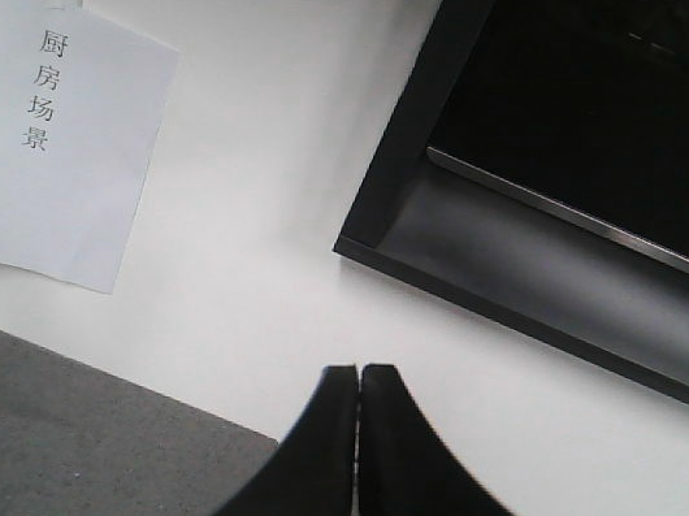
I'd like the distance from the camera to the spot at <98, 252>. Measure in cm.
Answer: 71.1 cm
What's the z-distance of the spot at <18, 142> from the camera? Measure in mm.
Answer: 641 mm
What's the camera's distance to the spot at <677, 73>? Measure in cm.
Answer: 52.8 cm
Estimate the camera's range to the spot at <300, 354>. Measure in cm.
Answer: 72.6 cm
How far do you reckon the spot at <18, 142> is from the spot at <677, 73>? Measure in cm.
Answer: 60.4 cm
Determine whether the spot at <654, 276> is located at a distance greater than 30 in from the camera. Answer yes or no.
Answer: no
